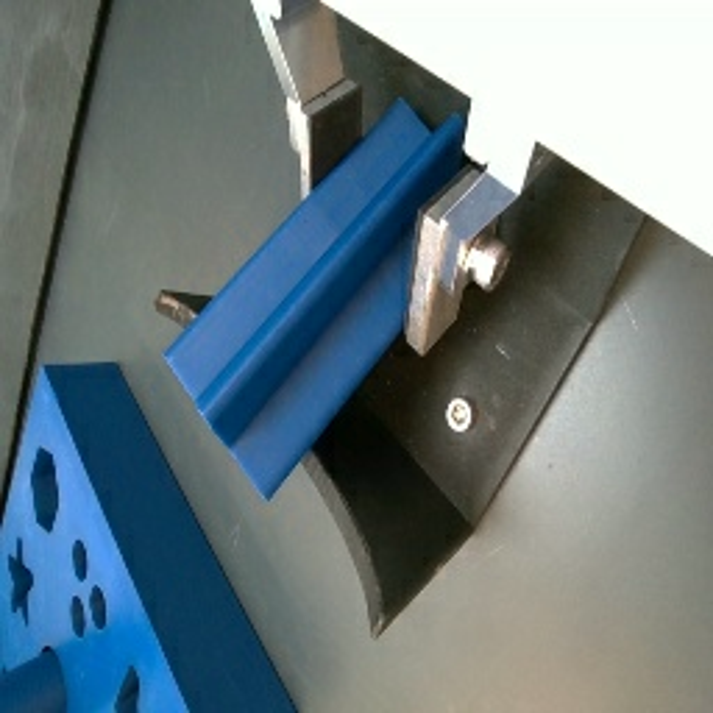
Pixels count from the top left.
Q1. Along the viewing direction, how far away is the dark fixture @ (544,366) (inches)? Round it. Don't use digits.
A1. six inches

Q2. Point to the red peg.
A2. not found

